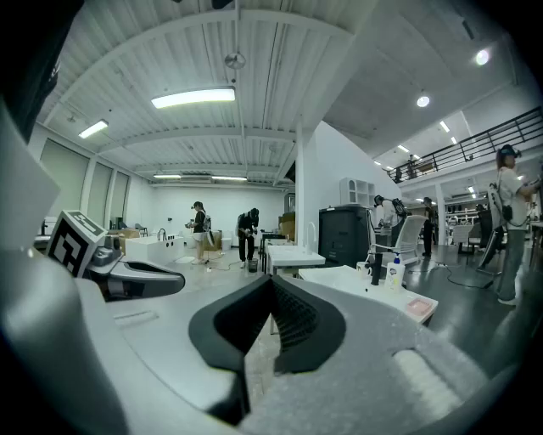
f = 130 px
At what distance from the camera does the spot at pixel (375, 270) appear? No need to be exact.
54 cm
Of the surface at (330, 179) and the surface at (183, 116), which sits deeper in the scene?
the surface at (330, 179)
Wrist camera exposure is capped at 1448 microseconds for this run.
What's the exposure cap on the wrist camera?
The exposure cap is 1448 microseconds.
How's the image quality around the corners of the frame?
Dark, with heavy fisheye vignetting
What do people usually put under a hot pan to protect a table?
A trivet or heat mat
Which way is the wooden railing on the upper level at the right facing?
The railing on the upper level looks dark and metal, not wooden.
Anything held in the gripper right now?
No, nothing in the jaws
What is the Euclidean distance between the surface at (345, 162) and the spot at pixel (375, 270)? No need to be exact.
310 cm
